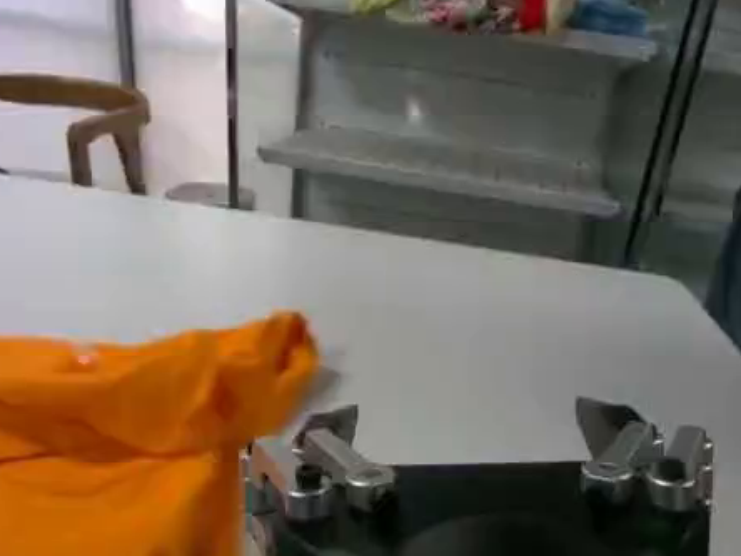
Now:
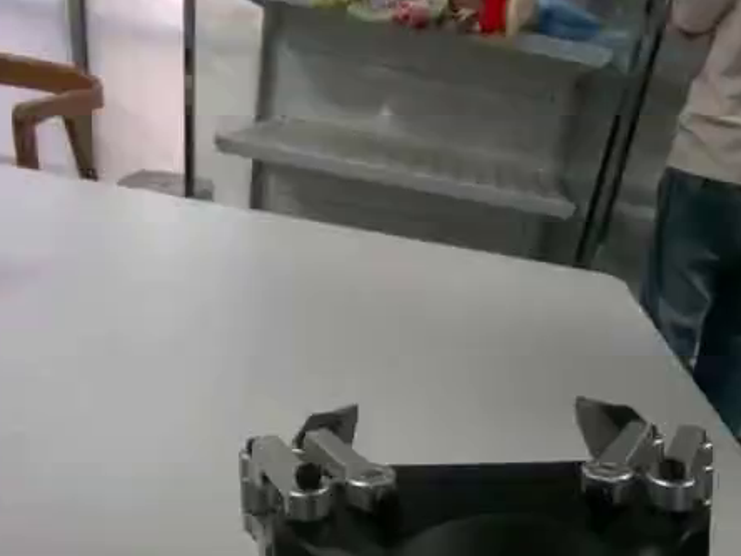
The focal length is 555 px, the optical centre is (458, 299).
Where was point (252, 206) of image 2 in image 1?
[293, 214]
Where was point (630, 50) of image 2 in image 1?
[675, 43]
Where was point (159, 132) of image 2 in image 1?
[203, 145]
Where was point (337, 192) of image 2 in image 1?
[377, 198]
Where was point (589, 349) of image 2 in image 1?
[656, 358]
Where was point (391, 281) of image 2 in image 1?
[443, 289]
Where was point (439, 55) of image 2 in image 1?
[477, 57]
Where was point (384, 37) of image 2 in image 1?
[422, 40]
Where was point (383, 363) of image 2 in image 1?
[442, 377]
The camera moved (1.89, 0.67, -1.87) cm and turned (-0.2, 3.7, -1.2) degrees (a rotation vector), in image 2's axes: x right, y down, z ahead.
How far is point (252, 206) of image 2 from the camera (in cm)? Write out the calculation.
Same point in image 1: (293, 214)
Lens distortion: small
Corrected for the turn = (293, 214) rotated by (0.2, -3.7, 1.2) degrees = (255, 206)
Parallax in x = 255 - 252 = 3 px, too small to triangulate
Depth by eye ≈ 176.1 cm
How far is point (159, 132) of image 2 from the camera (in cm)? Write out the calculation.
Same point in image 1: (203, 145)
Lens distortion: small
Corrected for the turn = (203, 145) rotated by (0.2, -3.7, 1.2) degrees = (161, 132)
Parallax in x = 161 - 159 = 2 px, too small to triangulate
Depth by eye ≈ 192.8 cm
